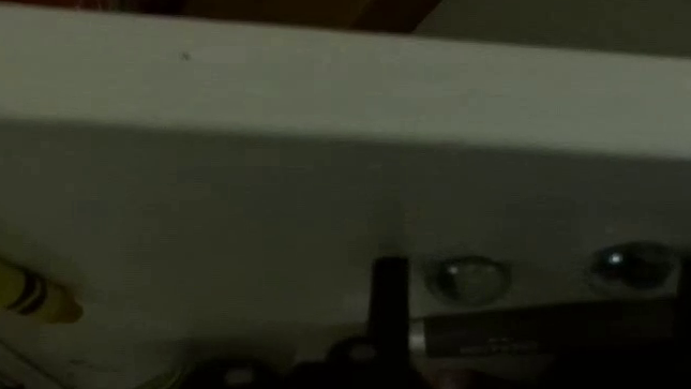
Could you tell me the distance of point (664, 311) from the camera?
182 mm

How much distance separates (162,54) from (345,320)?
0.337ft

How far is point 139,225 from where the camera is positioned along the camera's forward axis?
5.93 inches

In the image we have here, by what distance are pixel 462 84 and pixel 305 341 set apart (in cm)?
11.7

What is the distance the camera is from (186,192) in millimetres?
138

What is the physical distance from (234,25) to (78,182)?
0.038m

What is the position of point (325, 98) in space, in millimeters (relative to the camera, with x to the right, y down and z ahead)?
(-3, -15, 123)

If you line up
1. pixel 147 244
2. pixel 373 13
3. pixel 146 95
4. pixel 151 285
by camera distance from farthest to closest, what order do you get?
1. pixel 373 13
2. pixel 151 285
3. pixel 147 244
4. pixel 146 95

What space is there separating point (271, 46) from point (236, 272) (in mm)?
63

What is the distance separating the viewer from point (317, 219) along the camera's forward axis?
0.481ft

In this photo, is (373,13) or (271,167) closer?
(271,167)

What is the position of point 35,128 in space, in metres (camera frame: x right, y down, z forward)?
(-0.045, -0.010, 0.119)

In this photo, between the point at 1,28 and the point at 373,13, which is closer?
the point at 1,28

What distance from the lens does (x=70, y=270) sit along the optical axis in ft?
0.564

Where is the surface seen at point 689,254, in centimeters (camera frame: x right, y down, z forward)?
(7.3, 1.3, 16.1)

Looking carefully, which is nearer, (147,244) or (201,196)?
(201,196)

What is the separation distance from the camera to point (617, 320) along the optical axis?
0.607ft

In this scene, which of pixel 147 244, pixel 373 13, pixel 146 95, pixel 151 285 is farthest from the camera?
pixel 373 13

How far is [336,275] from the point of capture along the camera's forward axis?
0.576 feet

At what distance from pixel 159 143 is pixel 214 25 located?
0.021 meters

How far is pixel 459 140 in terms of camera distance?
4.81 inches

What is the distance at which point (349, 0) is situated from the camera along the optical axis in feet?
1.527

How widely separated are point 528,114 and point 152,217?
71 mm
